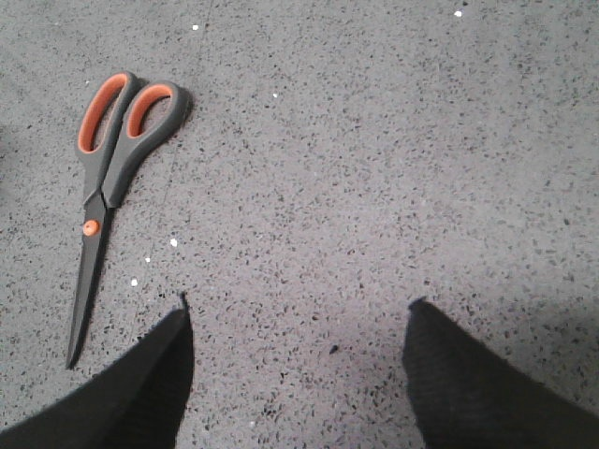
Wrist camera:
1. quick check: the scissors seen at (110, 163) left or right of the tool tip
left
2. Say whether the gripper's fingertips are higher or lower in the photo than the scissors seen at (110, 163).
lower
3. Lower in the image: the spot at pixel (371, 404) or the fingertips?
the spot at pixel (371, 404)
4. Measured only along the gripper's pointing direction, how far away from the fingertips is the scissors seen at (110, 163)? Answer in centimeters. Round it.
20 centimeters
